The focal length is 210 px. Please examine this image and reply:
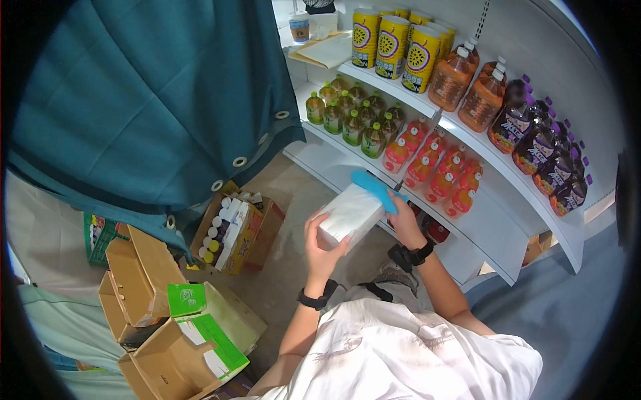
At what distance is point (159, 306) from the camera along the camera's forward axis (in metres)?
0.451

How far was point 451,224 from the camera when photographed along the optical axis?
2.636 ft

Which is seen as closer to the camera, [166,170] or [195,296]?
[195,296]

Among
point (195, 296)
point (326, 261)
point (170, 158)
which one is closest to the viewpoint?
point (326, 261)

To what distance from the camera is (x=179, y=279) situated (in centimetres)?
62.6

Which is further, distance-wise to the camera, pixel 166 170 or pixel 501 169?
pixel 166 170

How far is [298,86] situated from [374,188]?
1219 millimetres

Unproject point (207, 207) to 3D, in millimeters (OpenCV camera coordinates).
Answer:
(-611, 45, 1023)

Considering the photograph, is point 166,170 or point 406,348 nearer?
point 406,348

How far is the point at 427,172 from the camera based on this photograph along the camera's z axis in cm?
77.7

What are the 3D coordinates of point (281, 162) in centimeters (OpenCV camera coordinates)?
(-29.4, -30.6, 163.9)

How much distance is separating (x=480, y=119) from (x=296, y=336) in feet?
2.333

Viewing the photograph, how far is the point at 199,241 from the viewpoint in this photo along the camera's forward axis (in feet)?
3.370

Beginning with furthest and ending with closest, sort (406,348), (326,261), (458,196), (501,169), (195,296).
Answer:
(458,196), (195,296), (501,169), (326,261), (406,348)

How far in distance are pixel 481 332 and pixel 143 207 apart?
1152mm

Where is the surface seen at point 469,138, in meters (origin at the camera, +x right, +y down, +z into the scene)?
(0.435, -0.176, 0.452)

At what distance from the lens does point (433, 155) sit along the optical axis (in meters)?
0.777

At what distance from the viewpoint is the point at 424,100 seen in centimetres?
50.6

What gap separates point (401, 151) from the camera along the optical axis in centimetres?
80.8

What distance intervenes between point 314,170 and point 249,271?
0.906m

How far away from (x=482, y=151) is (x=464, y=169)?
0.422m

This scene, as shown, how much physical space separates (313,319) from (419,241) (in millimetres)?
271

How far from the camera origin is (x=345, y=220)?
0.387m
